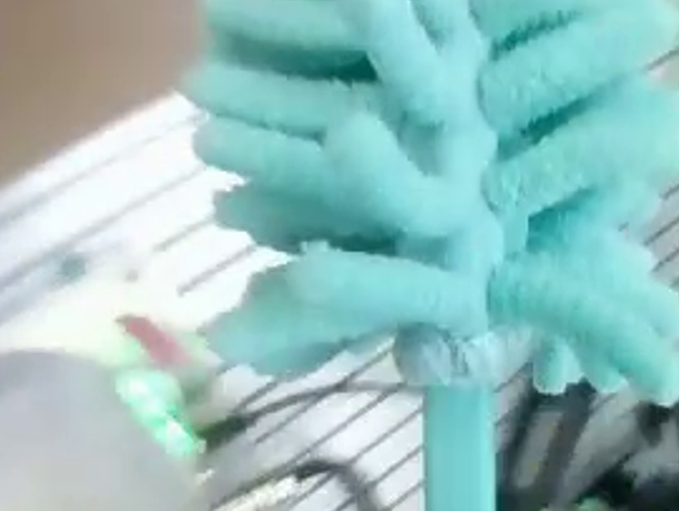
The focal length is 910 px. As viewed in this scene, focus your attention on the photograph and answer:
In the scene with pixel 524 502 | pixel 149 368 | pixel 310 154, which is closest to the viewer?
pixel 310 154

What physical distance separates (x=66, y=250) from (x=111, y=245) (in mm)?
26

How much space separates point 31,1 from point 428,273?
0.259 metres

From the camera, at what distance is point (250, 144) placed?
11.6cm

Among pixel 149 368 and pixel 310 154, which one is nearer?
pixel 310 154

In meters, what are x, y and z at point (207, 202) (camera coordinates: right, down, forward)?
(-0.078, -0.032, 0.538)

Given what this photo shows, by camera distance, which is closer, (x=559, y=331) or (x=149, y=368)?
(x=559, y=331)

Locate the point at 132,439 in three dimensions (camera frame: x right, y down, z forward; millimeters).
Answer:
(-106, 90, 446)

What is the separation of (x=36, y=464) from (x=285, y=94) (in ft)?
1.164

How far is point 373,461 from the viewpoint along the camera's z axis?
0.636 metres

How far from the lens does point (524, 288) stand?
0.117 m

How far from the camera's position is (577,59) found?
11.3 centimetres

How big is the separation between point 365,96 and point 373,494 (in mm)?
562

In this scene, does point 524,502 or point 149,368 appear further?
point 524,502

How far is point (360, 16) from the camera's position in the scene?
108mm

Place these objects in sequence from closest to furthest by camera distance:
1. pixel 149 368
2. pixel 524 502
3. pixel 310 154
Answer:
pixel 310 154, pixel 149 368, pixel 524 502

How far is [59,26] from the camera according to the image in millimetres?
328

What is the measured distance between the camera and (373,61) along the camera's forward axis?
112mm

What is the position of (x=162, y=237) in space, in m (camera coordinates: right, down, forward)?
(-0.103, -0.011, 0.524)

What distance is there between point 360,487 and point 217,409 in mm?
146

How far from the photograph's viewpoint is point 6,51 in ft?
1.046

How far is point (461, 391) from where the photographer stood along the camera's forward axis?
0.402ft
